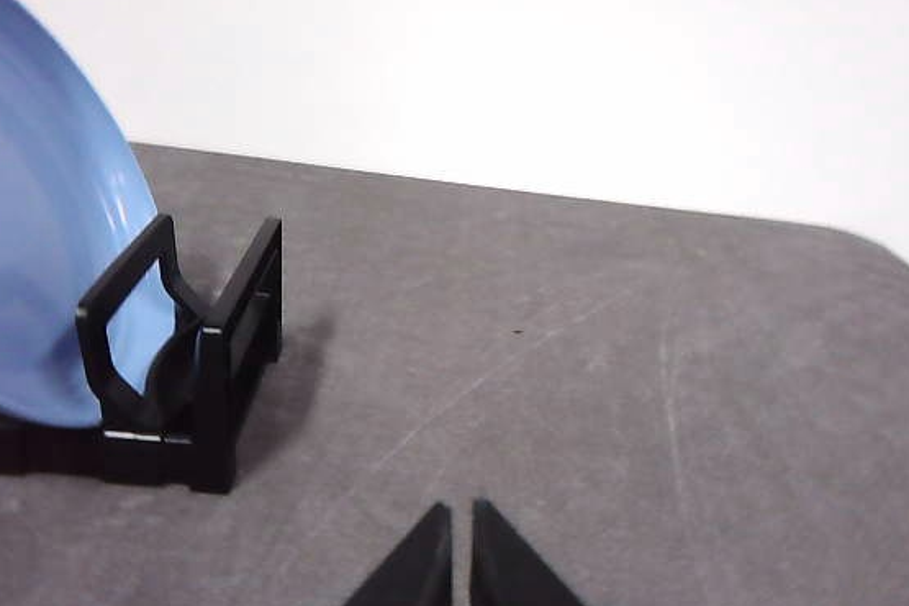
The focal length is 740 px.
Suppose the picture is shown in a mirror. Does the blue plate @ 36,195 then appear on the right?
Answer: Yes
Sorting detections by x ascending, would the black plate rack @ 171,433 come before or after an object sitting exactly at the image centre?
Answer: Before
